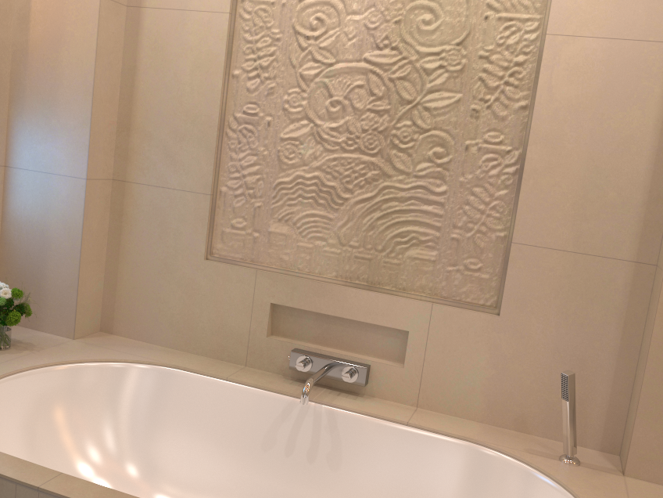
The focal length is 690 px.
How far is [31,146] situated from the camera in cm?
256

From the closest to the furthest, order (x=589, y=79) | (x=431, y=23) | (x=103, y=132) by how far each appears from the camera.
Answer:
(x=589, y=79) < (x=431, y=23) < (x=103, y=132)

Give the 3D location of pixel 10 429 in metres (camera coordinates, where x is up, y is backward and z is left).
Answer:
(-0.56, -2.16, 1.00)

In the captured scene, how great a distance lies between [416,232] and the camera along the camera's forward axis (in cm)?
231

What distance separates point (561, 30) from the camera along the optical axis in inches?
82.1

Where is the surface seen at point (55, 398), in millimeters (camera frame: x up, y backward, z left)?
(-500, -2312, 924)

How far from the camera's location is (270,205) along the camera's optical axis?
2470 mm

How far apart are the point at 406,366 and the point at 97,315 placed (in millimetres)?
1223

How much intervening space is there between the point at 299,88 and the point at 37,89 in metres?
0.97

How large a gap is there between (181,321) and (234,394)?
40cm

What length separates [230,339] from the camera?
254 centimetres

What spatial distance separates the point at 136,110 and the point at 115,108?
8 cm

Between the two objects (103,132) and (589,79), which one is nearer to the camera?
(589,79)

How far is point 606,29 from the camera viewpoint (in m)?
2.05

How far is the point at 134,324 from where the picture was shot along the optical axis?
267cm

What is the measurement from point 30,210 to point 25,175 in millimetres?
129

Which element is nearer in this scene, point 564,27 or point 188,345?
point 564,27

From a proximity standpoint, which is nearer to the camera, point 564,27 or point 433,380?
point 564,27

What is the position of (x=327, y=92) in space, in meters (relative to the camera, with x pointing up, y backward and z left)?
(0.53, -2.36, 0.01)

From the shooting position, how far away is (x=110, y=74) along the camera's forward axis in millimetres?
2528

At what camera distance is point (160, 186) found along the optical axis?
101 inches

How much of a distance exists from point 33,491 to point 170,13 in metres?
1.69

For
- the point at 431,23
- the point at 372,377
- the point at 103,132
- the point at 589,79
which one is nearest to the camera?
the point at 589,79
